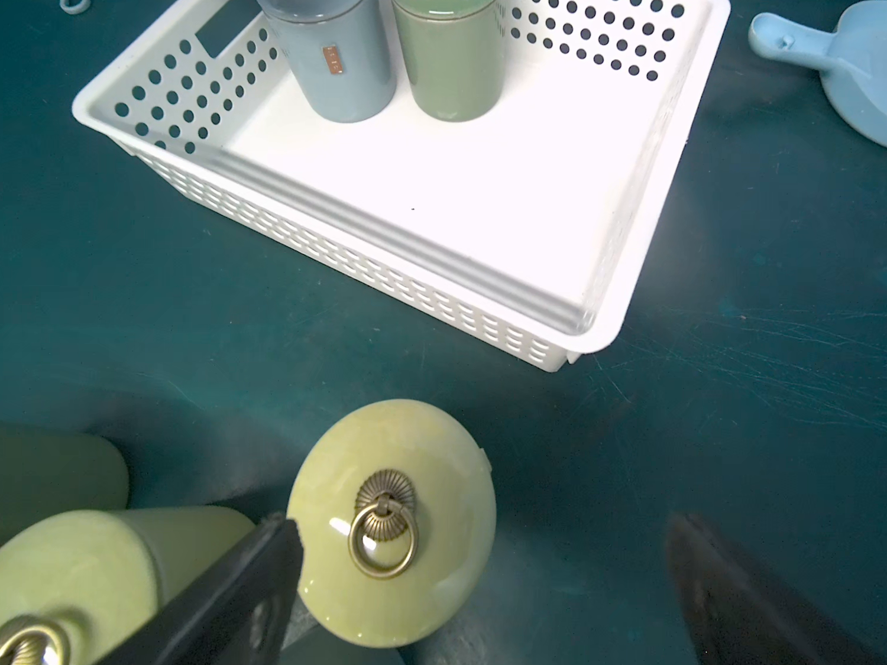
Measured sideways from the fingers, the position of the white basket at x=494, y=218 is 12 millimeters to the right.
The in-plane displacement between the gripper axis and the green canister at x=450, y=19 amounts to 19 millimeters to the left and 137 millimeters up.
For the fingertips to be even with the white basket, the arm must advance 244 millimeters.
In the pointing direction, the distance still to close between the jaws and the green canister at x=450, y=19 is 251 millimeters.
